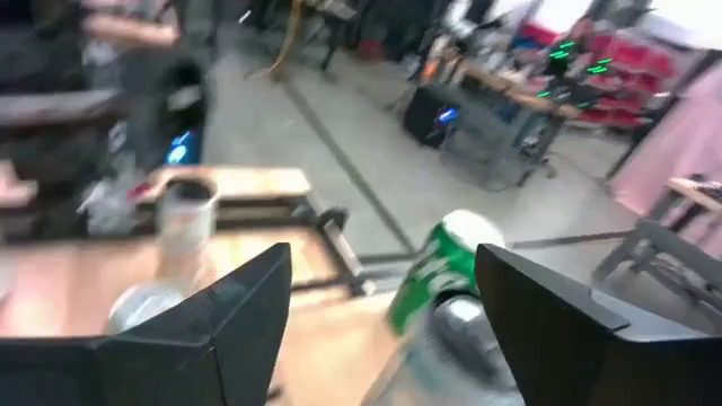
How big a vertical shift, in the end effector's frame, aims the gripper at the green can at (442, 268) in mm?
Answer: 98 mm down
If the hand keeps moving straight where it points, how far until the fingertips are level with the green can at (442, 268) in mm?
Answer: 156 mm
How far do I shift left or right to line up with the green can at (442, 268) in mm?
Answer: 55 mm right
